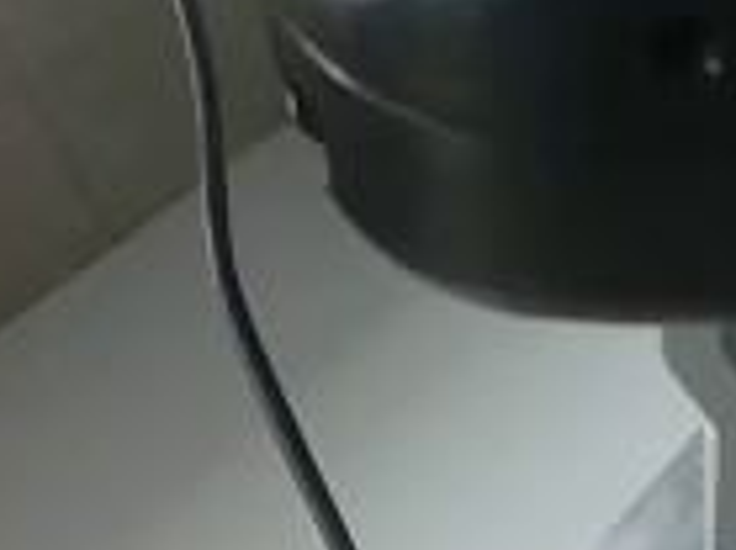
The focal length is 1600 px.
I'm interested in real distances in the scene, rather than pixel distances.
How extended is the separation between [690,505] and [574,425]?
1.434 metres

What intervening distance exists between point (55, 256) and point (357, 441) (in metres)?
0.997

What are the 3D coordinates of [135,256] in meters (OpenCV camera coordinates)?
(-0.359, -0.025, 2.659)

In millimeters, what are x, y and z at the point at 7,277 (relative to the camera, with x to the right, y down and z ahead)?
(-543, 10, 2635)

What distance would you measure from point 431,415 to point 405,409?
4.9 cm

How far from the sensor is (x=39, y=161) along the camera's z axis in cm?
267.1

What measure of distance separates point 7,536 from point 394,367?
0.490 meters

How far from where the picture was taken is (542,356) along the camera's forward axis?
1832 millimetres

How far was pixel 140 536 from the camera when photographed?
1840mm

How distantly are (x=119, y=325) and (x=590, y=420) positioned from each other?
960 millimetres

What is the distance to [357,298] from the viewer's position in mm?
2176

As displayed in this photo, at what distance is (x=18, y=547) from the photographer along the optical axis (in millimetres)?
1945

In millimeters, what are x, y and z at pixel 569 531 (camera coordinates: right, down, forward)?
(186, 242, 1504)

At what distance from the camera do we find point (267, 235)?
8.268 feet

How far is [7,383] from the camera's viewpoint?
2401 mm

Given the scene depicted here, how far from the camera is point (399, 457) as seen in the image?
1.759 m

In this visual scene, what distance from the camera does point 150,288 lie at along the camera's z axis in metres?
2.518
